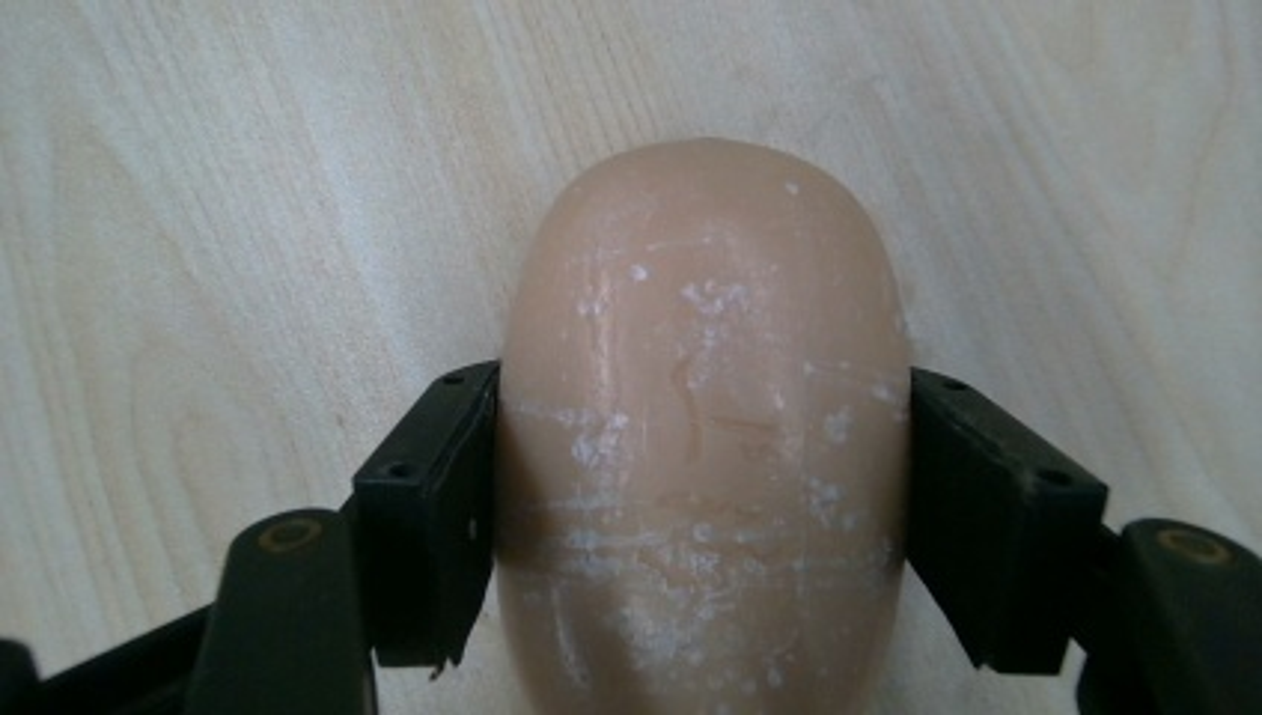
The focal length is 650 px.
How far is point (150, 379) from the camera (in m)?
0.107
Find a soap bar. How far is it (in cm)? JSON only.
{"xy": [703, 427], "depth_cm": 6.9}
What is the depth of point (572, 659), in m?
0.073
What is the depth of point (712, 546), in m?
0.068
